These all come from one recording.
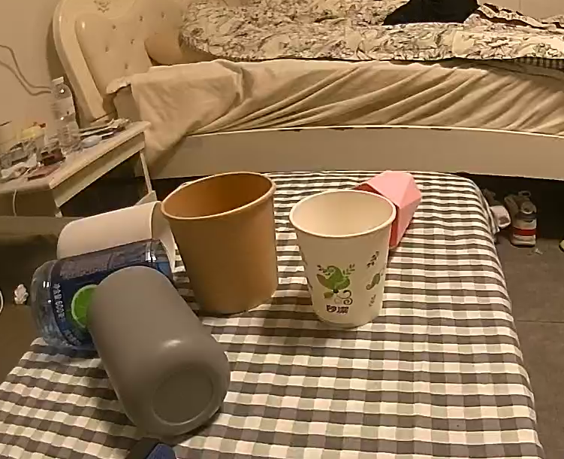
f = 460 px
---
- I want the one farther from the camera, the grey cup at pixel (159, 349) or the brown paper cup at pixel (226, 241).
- the brown paper cup
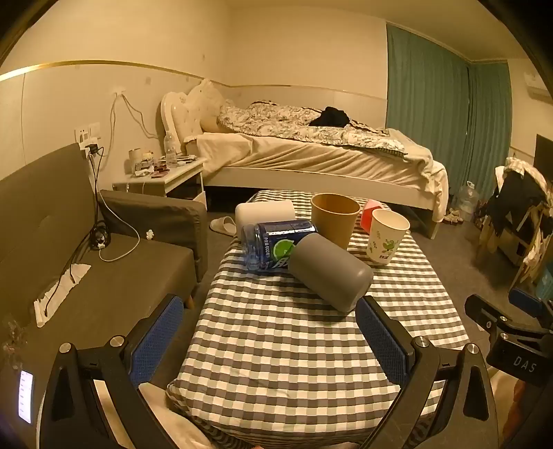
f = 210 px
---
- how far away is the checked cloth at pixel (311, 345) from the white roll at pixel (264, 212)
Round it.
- 22 centimetres
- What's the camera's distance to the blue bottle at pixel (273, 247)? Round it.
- 29 centimetres
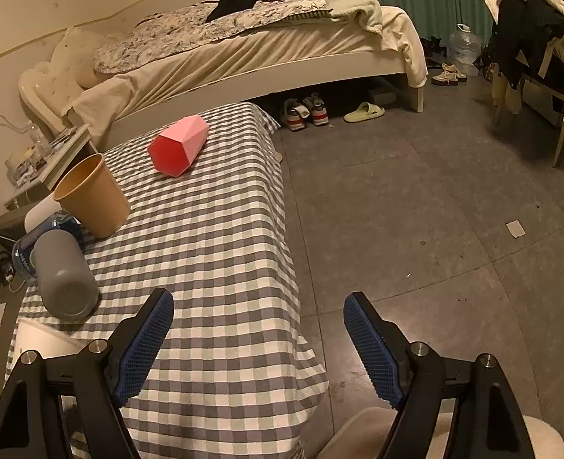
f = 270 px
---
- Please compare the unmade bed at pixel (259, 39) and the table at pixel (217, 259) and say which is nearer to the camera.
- the table
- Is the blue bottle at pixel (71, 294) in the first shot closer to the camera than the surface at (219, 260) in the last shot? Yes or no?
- no
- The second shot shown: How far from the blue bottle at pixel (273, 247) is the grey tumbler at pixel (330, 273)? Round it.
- 9 centimetres
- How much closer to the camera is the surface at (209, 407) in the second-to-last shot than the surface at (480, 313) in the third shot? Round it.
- 43 centimetres
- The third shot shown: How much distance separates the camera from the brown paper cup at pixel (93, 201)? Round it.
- 26 centimetres
